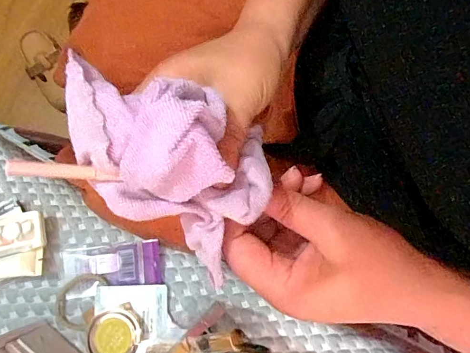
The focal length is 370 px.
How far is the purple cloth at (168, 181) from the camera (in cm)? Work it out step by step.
Endpoints: (66, 64), (266, 206)
Real size ≈ 12.3 cm
Apparent size = √((266 - 66)² + (206 - 64)²) = 245 px
Depth = focal length × real size / apparent size = 370 × 12.3 / 245 = 18.6 cm
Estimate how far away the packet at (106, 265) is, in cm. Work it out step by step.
Endpoints: (61, 265), (163, 262)
Real size ≈ 10.2 cm
Apparent size = √((163 - 61)² + (265 - 262)²) = 102 px
Depth = focal length × real size / apparent size = 370 × 10.2 / 102 = 37.0 cm
